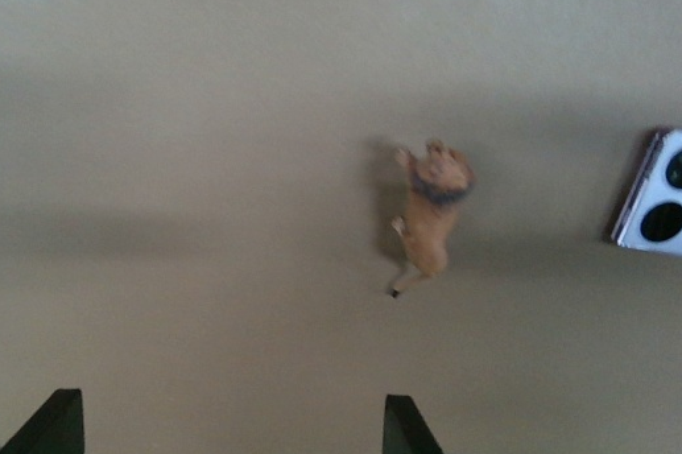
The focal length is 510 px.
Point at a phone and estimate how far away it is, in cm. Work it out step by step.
Position in the image: (651, 219)
Edges: (647, 144), (647, 250)
Size in the image = 250 − 144 = 106 px
True size ≈ 7.6 cm
Distance from the camera = focal length × true size ÷ size in the image = 510 × 7.6 ÷ 106 = 36.6 cm
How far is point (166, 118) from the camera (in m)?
0.347
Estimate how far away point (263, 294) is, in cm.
39.4
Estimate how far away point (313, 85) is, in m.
0.340
